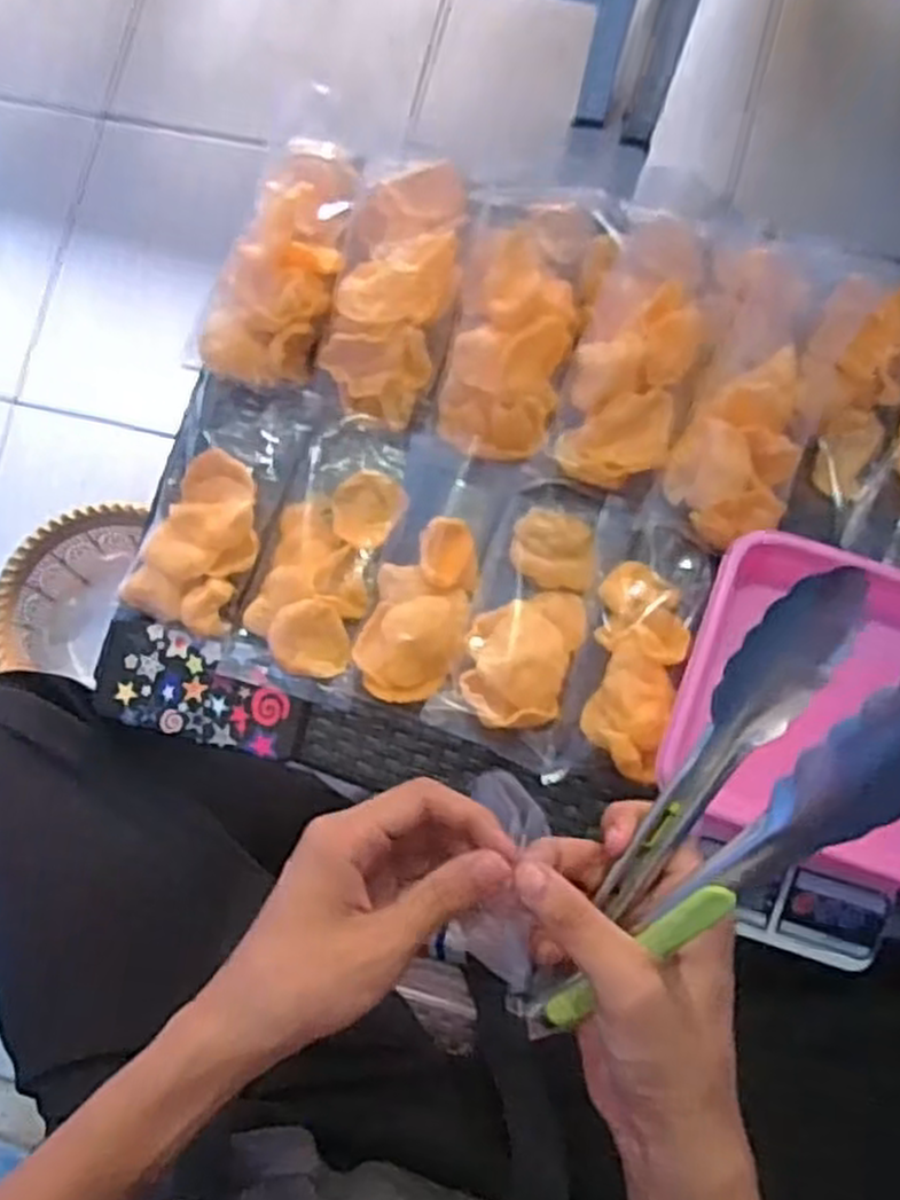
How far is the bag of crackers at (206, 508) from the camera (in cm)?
64.7
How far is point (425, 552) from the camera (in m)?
0.618
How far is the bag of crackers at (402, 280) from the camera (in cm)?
64.5
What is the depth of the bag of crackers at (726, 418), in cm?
61.4
